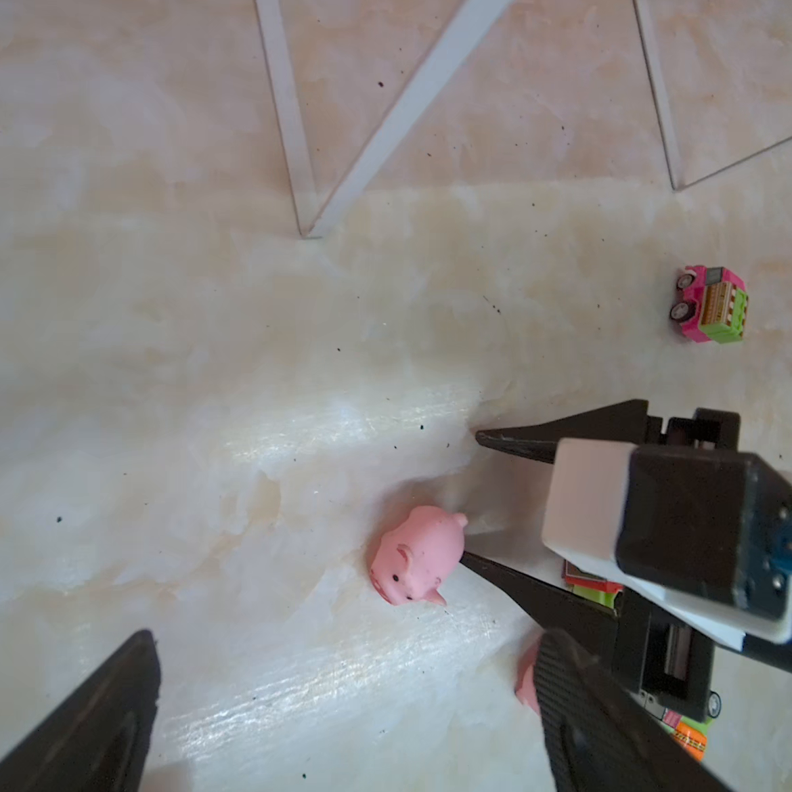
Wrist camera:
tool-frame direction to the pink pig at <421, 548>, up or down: down
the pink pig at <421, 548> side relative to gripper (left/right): right
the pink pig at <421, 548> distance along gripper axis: 9.0 cm
